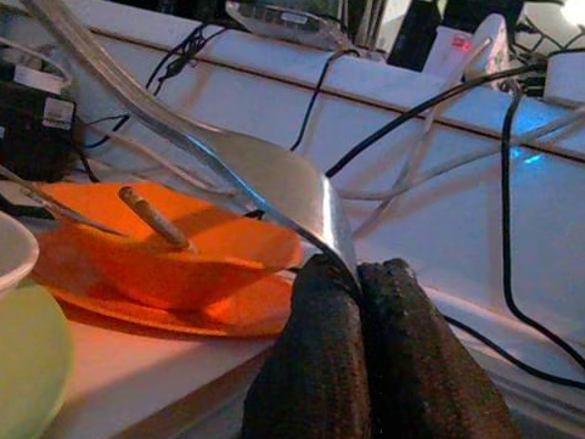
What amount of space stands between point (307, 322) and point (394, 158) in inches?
16.51

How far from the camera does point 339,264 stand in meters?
0.09

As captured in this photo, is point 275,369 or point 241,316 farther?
point 241,316

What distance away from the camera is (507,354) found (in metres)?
0.42

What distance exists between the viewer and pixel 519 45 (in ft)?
1.51

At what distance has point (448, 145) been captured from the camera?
1.475 ft

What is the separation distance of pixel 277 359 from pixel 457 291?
1.381 feet

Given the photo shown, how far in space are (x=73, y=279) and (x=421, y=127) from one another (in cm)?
31.8

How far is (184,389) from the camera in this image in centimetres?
26.3

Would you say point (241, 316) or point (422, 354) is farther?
point (241, 316)

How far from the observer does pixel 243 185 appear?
89 millimetres

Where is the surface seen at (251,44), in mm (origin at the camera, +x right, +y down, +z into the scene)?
(-43, -185, 530)

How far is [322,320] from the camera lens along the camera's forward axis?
7.1cm

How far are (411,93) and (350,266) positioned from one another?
402 millimetres

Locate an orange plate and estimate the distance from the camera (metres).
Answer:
(179, 300), 0.330 metres

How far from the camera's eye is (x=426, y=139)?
1.499 feet

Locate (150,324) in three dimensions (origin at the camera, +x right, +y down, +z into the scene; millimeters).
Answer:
(-87, 64, 305)

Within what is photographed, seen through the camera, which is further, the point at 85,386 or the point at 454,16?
the point at 454,16

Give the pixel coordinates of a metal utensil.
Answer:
(263, 178)
